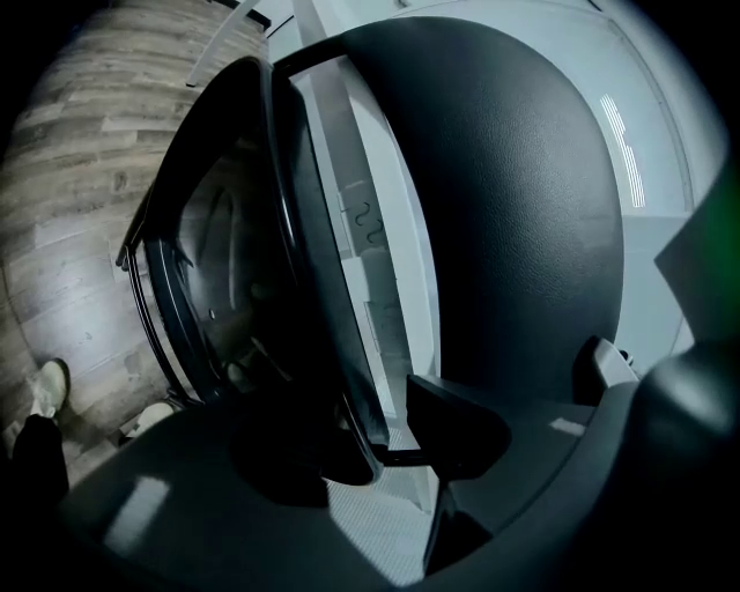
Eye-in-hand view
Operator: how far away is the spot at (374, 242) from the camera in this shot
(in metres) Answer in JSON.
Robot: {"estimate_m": 0.16}
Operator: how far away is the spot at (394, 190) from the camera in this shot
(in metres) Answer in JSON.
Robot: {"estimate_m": 0.12}
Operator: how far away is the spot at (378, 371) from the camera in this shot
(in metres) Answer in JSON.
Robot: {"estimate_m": 0.21}
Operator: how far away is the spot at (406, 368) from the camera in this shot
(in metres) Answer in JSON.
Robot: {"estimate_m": 0.19}
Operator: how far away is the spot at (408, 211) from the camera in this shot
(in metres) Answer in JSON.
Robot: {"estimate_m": 0.13}
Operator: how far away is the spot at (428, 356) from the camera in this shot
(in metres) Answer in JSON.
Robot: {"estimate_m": 0.16}
